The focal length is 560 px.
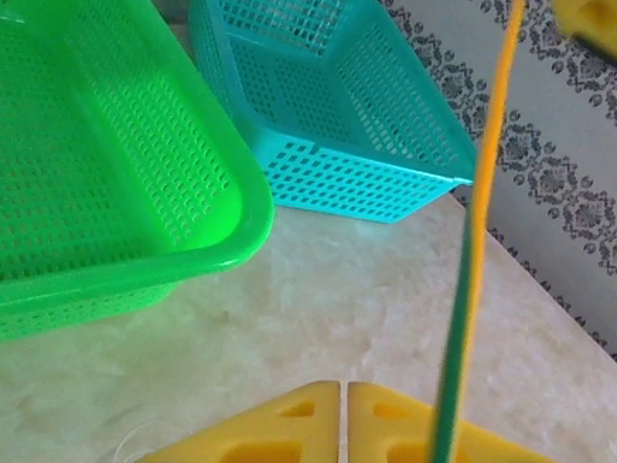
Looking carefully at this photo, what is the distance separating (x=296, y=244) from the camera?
0.480 m

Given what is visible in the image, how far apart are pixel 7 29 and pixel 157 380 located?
0.338 meters

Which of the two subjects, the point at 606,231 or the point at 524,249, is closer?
the point at 606,231

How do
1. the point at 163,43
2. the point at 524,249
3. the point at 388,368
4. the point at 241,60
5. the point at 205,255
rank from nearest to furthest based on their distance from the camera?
1. the point at 205,255
2. the point at 163,43
3. the point at 388,368
4. the point at 241,60
5. the point at 524,249

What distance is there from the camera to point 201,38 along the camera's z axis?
51.7 centimetres

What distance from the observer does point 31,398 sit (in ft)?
0.994

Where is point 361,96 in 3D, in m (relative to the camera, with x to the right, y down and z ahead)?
(0.065, -0.163, 0.666)

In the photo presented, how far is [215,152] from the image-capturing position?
36.8 centimetres

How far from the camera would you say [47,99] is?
445 millimetres

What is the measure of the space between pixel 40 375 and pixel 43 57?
29.0 cm

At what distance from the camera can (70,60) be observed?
0.476 m

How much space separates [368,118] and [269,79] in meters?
0.123

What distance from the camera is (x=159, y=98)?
16.03 inches

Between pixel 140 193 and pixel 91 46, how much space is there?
143 mm

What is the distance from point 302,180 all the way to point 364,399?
379 millimetres

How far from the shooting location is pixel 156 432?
1.052ft

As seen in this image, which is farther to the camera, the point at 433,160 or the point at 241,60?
the point at 241,60

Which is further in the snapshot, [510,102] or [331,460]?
[510,102]

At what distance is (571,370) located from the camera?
54.9 centimetres

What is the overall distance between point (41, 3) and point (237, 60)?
0.216m

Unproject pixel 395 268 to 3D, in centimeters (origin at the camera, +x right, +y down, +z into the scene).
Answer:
(8.2, 3.4, 52.4)

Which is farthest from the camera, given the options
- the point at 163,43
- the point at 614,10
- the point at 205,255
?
the point at 163,43

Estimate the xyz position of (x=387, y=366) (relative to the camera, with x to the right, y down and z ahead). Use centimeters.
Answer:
(6.2, 10.5, 43.6)
